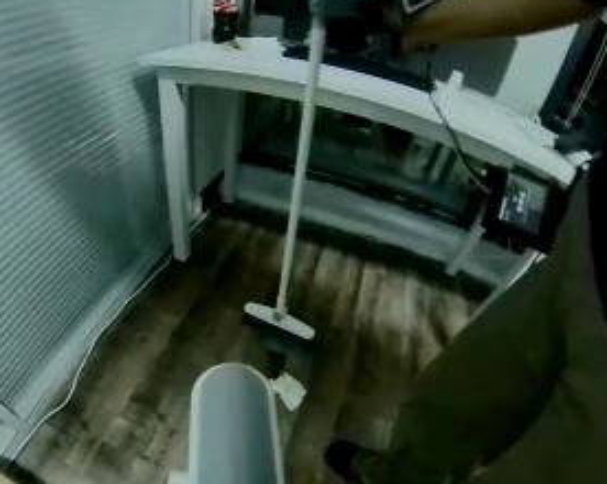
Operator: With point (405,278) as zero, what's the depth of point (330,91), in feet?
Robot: -2.2ft
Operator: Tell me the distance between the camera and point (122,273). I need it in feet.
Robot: 3.4ft
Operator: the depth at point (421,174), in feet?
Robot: 7.2ft
